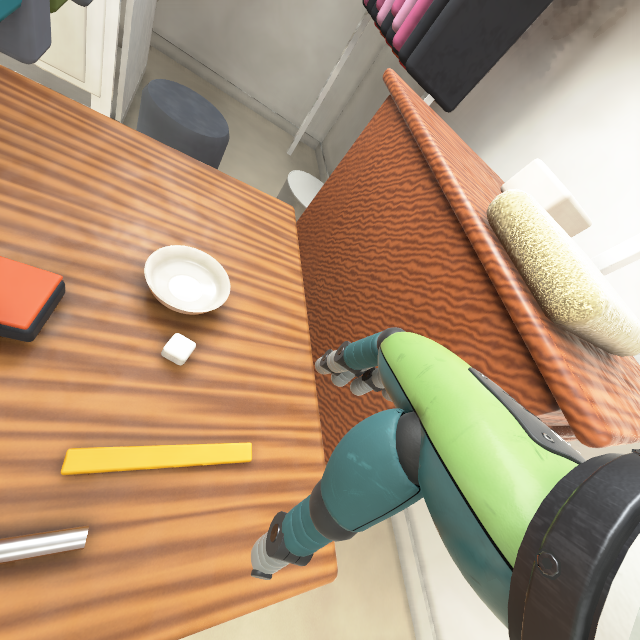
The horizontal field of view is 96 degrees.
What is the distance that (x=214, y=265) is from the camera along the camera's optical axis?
0.43 meters

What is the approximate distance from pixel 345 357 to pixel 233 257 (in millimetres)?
392

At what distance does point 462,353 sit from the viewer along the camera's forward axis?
0.50 metres

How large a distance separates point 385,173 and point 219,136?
2.678ft

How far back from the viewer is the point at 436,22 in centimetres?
100.6

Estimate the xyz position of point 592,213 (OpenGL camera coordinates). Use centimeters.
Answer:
(94.7, 37.0, -99.9)

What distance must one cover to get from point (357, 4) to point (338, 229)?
7.727 feet

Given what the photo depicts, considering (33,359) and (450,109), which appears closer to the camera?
(33,359)

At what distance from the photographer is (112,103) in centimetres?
156.2

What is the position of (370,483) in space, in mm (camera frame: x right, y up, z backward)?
(16, -52, -91)

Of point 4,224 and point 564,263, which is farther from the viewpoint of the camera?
point 564,263

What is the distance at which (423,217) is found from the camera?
639 mm

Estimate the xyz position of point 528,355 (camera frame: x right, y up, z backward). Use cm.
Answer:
(30.7, -5.2, -42.3)

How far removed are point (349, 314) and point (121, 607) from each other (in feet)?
2.13

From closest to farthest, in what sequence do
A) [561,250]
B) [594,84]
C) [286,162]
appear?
1. [561,250]
2. [594,84]
3. [286,162]

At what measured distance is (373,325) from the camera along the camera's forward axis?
698 mm

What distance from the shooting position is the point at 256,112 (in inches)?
102.36

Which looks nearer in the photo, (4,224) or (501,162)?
(4,224)

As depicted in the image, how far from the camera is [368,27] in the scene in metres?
2.22

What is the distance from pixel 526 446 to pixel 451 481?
0.02m

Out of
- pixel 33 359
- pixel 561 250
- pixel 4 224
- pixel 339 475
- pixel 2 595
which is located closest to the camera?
pixel 339 475

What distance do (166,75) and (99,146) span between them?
91.60 inches

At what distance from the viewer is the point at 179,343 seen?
353mm
